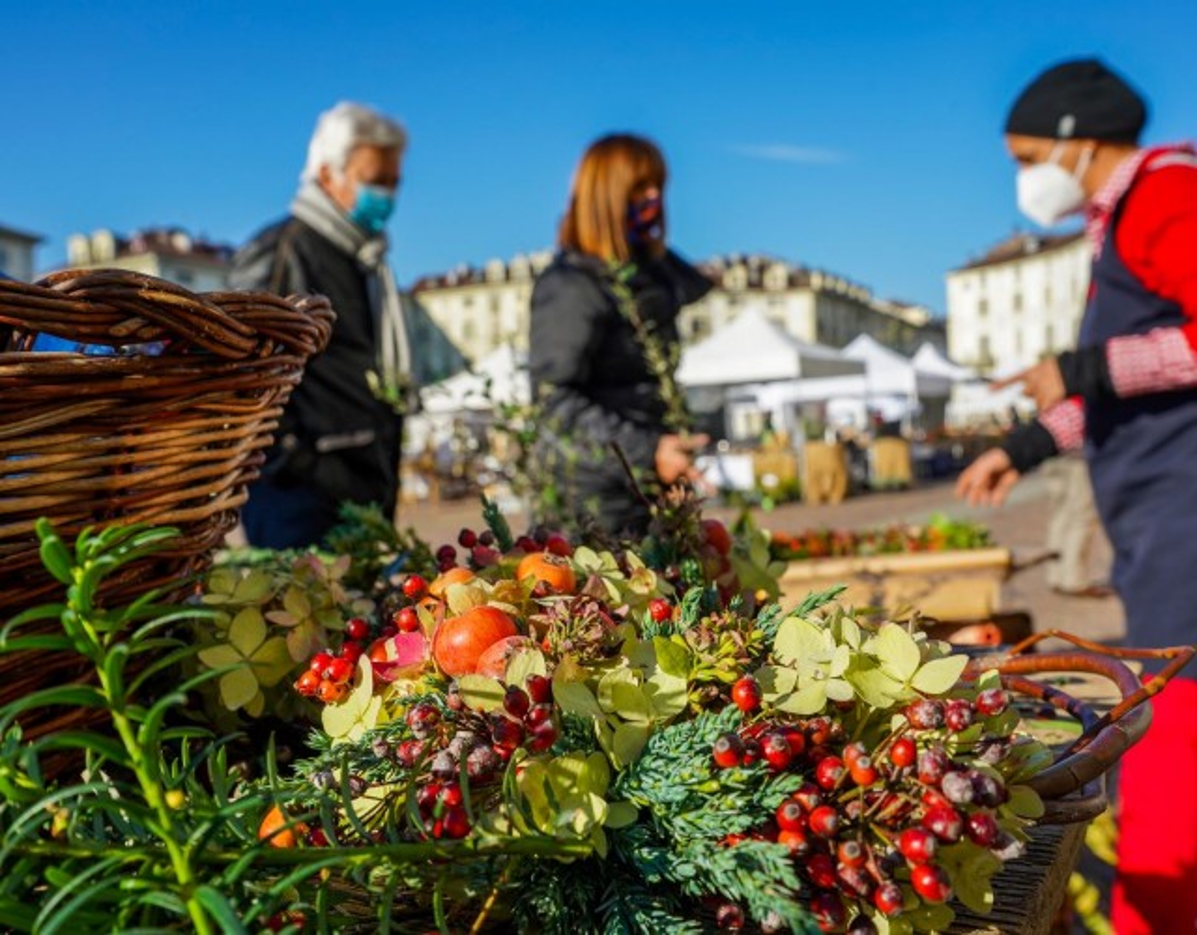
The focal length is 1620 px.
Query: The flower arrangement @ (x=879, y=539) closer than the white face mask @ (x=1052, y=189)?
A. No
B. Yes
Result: A
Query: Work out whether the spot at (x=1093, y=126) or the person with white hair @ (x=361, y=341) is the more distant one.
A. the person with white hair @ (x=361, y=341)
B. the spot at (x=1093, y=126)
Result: A
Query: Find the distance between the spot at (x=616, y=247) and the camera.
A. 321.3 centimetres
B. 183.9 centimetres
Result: A
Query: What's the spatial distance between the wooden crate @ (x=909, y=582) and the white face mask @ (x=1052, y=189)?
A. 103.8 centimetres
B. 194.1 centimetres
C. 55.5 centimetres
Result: A
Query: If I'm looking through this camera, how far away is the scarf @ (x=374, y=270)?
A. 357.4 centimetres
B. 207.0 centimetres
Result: A
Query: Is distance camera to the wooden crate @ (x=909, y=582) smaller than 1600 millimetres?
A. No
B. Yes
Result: A
